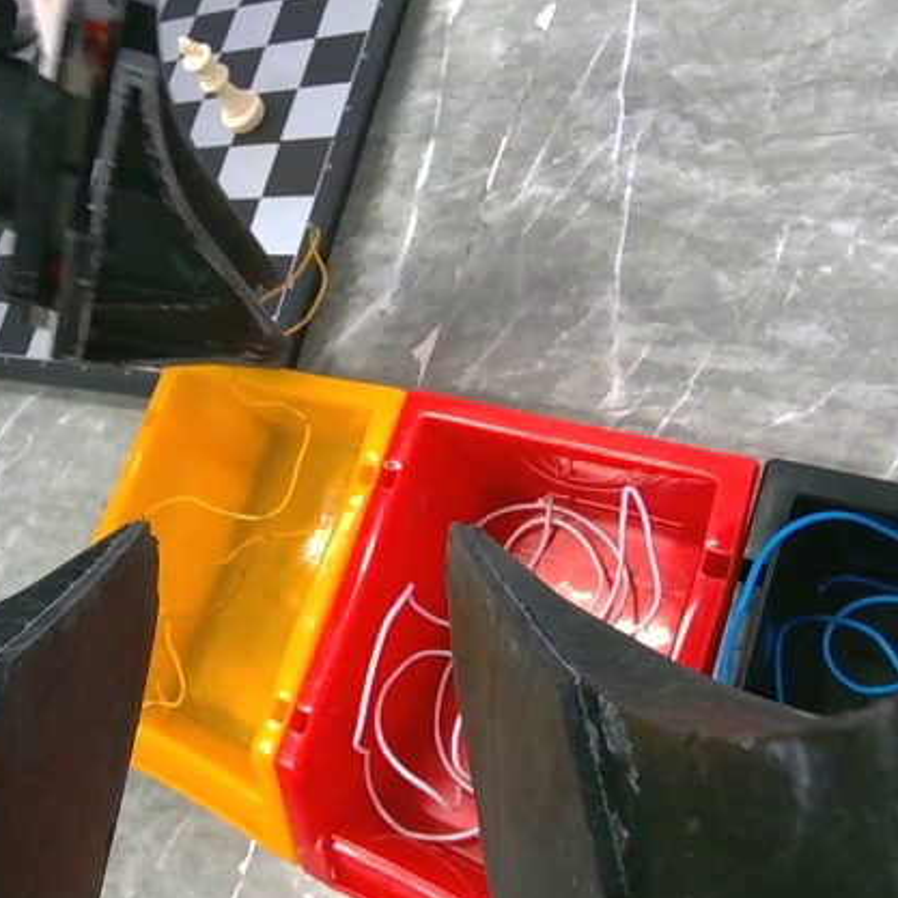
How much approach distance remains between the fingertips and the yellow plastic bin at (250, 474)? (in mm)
around 175mm

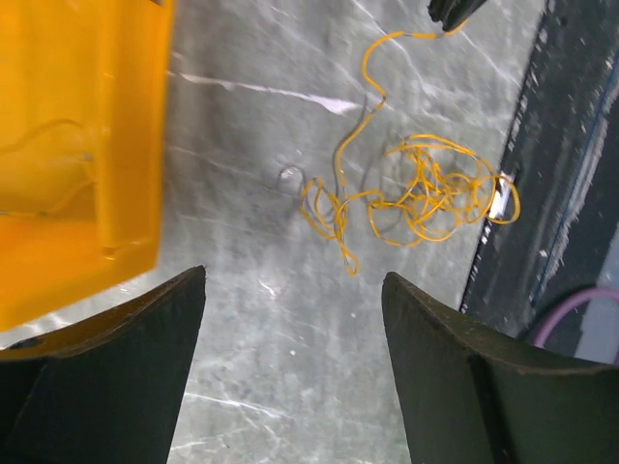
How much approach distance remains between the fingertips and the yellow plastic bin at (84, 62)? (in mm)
around 73mm

